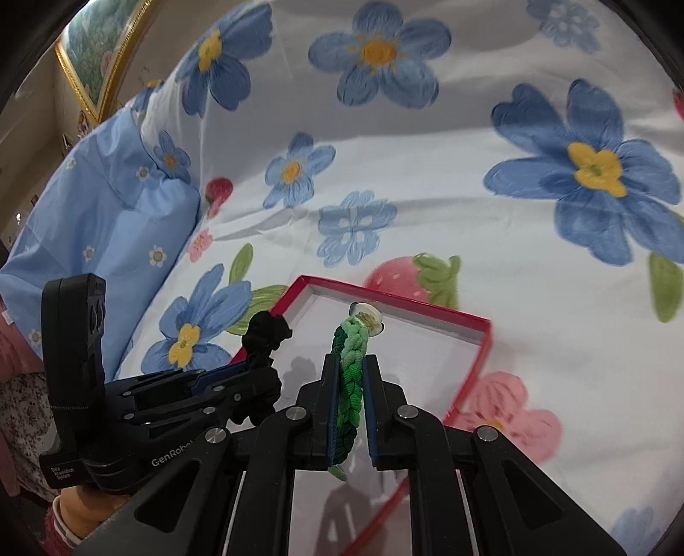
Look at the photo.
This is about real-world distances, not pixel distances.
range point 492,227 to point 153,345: 0.548 m
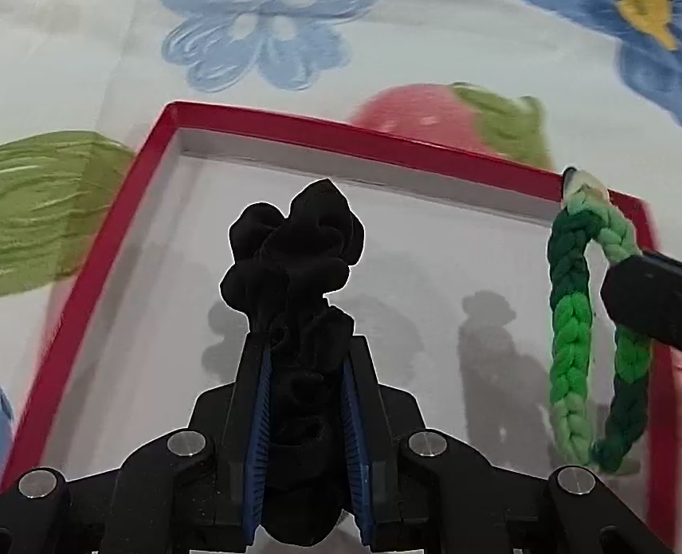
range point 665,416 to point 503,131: 0.144 m
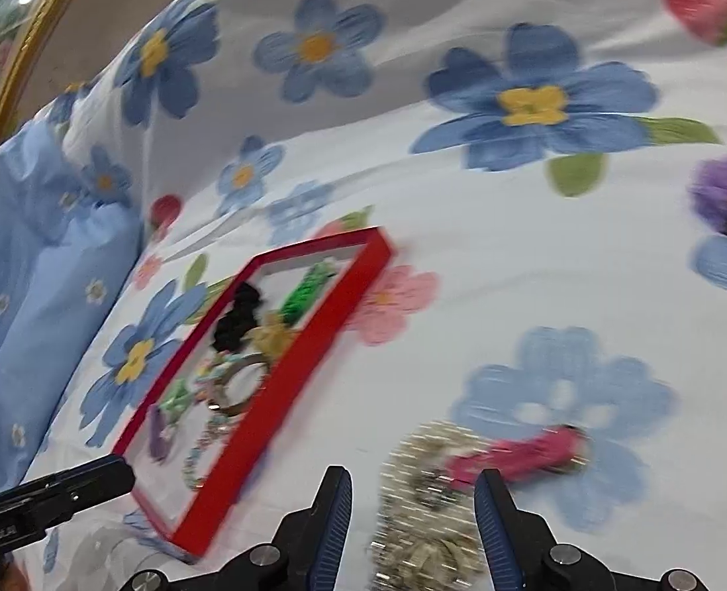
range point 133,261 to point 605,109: 0.849 m
